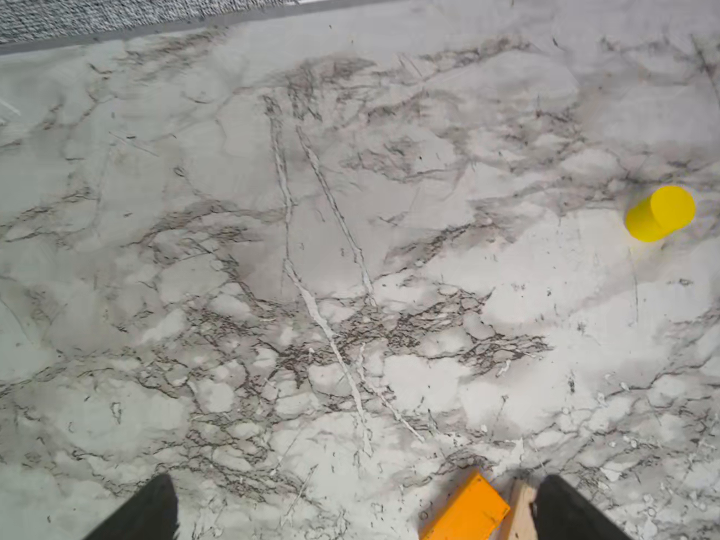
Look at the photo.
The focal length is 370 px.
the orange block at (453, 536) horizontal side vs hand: right
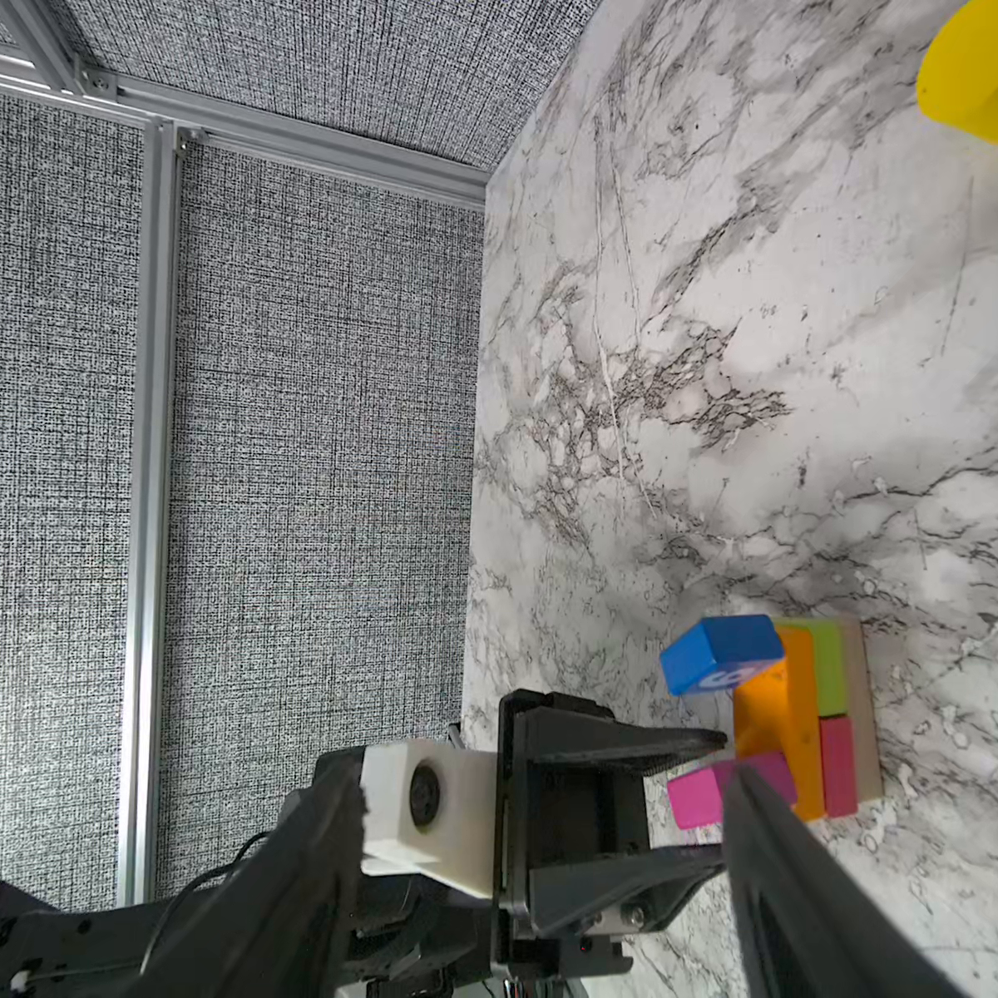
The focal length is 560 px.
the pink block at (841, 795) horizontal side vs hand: right
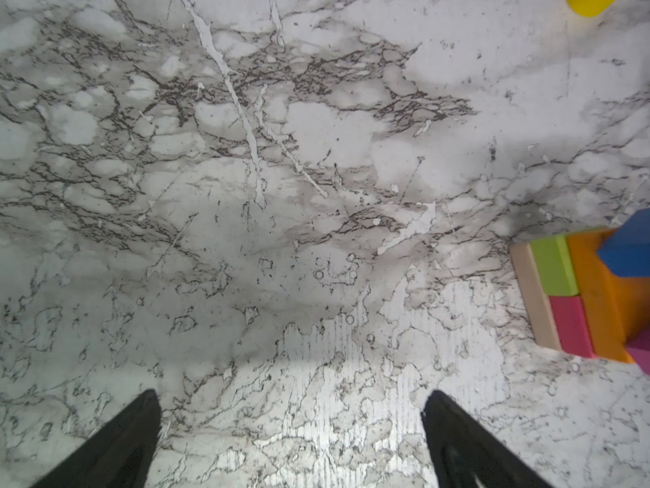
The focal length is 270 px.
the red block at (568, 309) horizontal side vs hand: right
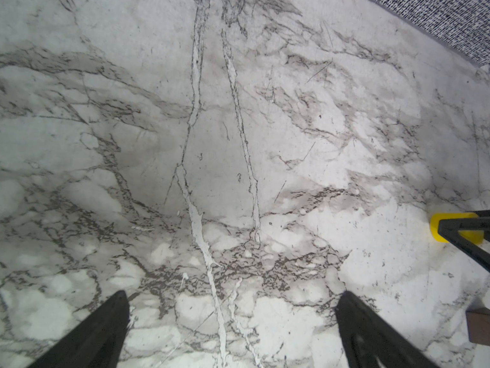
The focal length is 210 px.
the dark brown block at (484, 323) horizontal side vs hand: right
